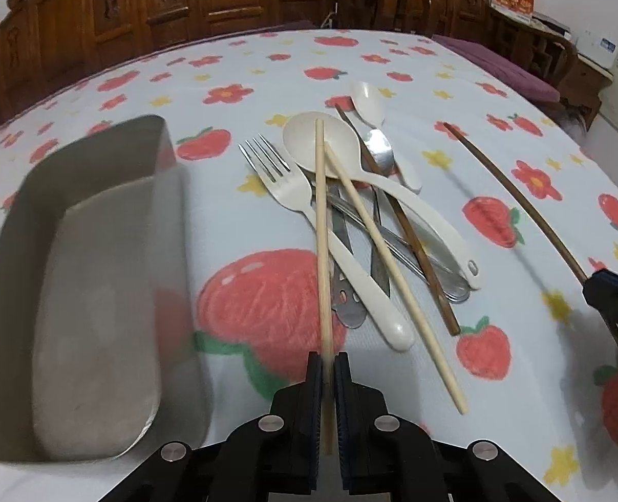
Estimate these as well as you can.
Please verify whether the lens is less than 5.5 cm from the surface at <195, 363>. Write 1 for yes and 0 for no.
0
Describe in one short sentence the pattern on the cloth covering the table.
The cloth is white with red strawberries, red flowers and small yellow flowers or stars.
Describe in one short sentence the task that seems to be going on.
A gripper seems to be picking up chopsticks from a pile of utensils.
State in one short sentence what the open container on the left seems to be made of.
The container seems to be made of grey metal.
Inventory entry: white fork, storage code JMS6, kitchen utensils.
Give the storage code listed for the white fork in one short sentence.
The storage code for the white fork is JMS6.
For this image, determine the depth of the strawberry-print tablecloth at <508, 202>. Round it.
22 cm
